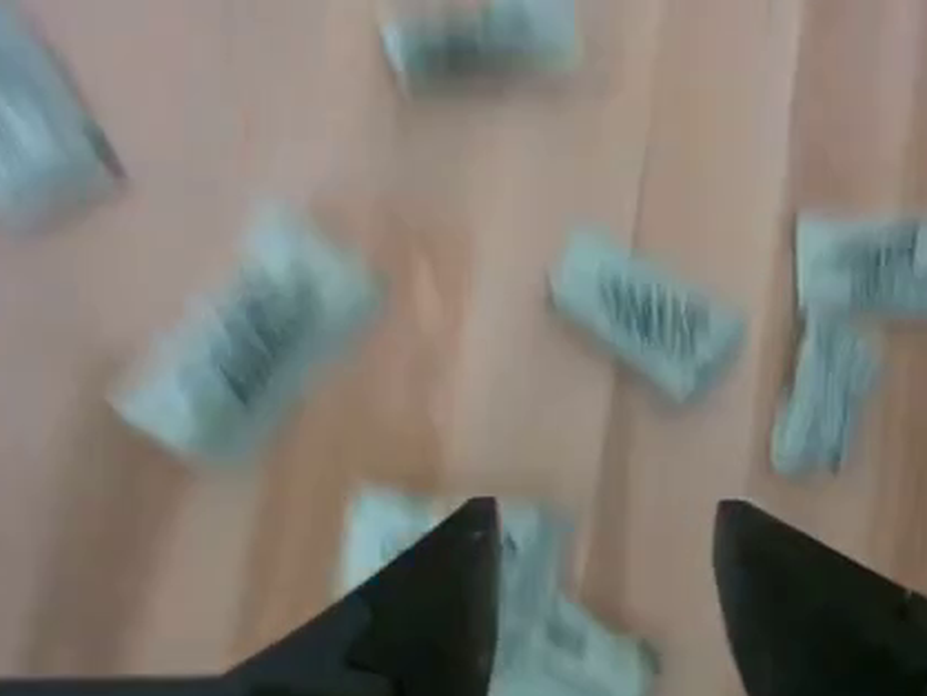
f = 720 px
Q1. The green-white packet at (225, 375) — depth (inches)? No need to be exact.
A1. That's 7 in.

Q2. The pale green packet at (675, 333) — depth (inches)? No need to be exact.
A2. That's 8 in.

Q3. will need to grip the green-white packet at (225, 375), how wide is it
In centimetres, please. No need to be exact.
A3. Approximately 3 cm.

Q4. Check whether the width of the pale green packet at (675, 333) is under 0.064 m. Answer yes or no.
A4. Yes.

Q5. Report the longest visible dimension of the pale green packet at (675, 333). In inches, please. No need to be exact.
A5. I make the pale green packet at (675, 333) about 2 in.

